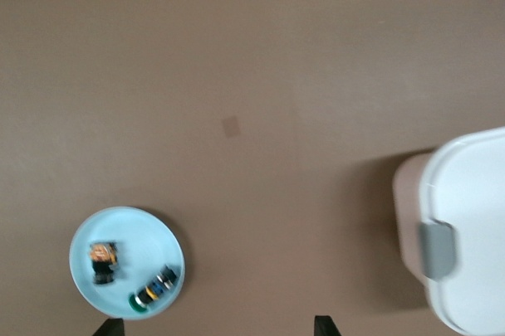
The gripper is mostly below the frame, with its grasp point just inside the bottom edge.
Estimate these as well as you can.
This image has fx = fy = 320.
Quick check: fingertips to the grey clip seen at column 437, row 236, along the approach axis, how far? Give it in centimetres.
around 19.0 cm

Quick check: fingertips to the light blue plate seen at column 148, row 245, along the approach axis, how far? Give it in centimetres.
around 35.6 cm

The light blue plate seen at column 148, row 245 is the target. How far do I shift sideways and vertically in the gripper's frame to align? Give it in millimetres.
142 mm to the left, 38 mm down

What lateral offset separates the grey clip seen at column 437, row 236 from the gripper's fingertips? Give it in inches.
8.9 in to the right

